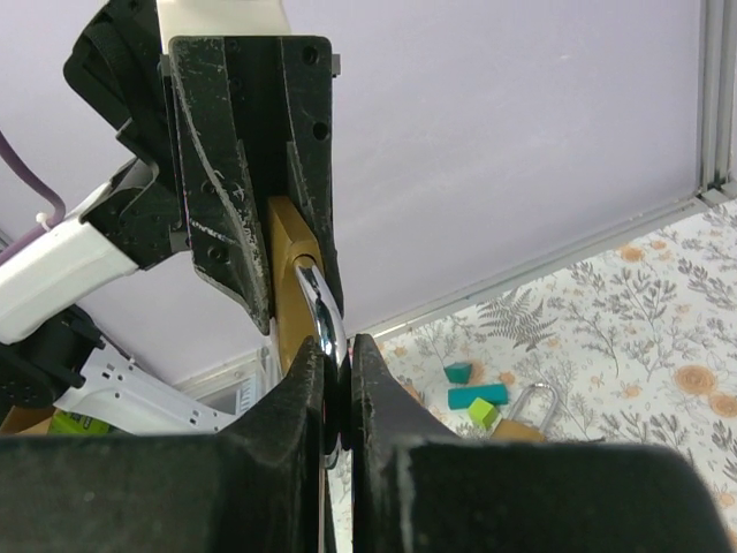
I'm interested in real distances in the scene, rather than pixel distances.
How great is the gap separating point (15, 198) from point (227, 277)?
0.632 meters

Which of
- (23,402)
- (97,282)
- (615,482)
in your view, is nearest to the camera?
(615,482)

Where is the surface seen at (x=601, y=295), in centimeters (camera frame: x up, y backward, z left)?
(-2.7, -71.9, -32.8)

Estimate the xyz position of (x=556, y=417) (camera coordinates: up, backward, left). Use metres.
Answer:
(-0.171, -0.613, -0.227)

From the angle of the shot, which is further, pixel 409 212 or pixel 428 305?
pixel 428 305

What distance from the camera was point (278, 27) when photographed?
21.7cm

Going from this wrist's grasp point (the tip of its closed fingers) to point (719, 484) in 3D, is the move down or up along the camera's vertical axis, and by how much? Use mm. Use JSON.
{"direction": "down", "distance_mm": 185}

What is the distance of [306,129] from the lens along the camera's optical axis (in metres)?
0.206

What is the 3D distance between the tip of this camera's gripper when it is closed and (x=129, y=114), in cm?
22.2

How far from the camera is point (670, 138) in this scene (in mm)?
780

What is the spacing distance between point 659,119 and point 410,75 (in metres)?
0.388

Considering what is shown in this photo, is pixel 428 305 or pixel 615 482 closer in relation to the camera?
pixel 615 482

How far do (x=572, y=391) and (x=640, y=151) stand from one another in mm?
403

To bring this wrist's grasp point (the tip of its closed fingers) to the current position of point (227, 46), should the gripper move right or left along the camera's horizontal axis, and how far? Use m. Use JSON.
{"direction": "left", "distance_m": 0.050}

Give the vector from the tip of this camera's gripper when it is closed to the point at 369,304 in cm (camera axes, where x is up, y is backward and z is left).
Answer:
(-3.0, -73.5, -0.8)

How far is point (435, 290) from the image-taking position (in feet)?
2.911

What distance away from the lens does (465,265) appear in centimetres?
86.5

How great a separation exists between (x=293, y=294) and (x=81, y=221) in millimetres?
242

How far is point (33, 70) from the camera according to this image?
576 millimetres

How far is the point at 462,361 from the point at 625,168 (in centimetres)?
40.1

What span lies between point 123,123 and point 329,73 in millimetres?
151

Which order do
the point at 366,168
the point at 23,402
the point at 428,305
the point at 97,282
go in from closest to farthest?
the point at 97,282
the point at 23,402
the point at 366,168
the point at 428,305

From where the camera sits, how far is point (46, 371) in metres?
0.435

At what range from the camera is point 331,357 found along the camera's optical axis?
0.120 m

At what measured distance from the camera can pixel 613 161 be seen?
2.584 ft

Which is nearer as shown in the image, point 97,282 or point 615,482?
point 615,482

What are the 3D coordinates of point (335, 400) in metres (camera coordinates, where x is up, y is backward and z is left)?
(-0.028, -0.112, 0.008)
